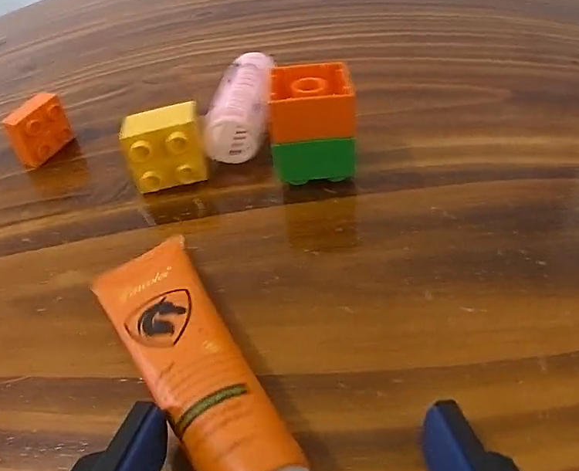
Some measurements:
**Can you see a pink cylinder? Yes or no?**
Yes

**I want to know how far pixel (385, 335) is from the camera.**
Roughly 141mm

